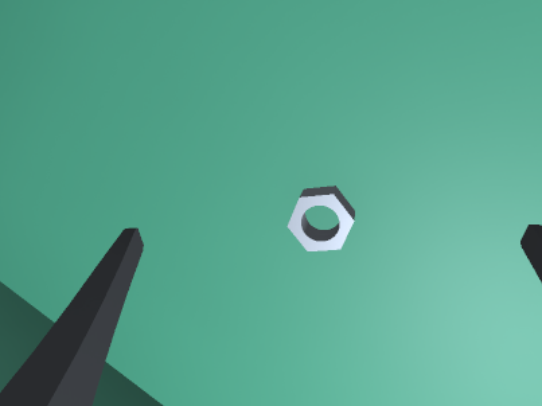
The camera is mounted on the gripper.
1. Find the distance between the bin seen at 222,156 and the camera.
About 146mm from the camera.
2. Find the depth of the nut seen at 318,235.
Maybe 141mm.
3. Any idea how far the spot at 322,277 is from the bin seen at 222,156?
Best guess: 57mm.
